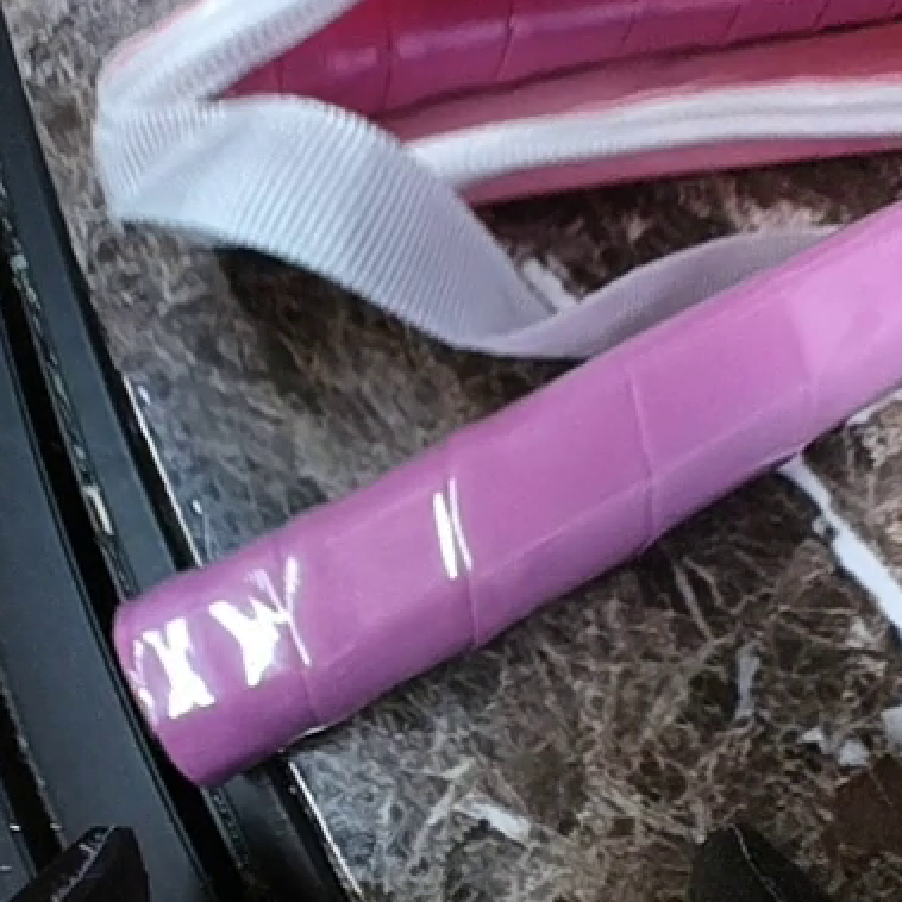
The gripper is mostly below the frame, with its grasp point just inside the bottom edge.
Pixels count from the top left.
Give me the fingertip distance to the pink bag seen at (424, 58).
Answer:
0.132 m
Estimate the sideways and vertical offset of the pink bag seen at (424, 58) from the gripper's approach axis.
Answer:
0.001 m right, 0.095 m up
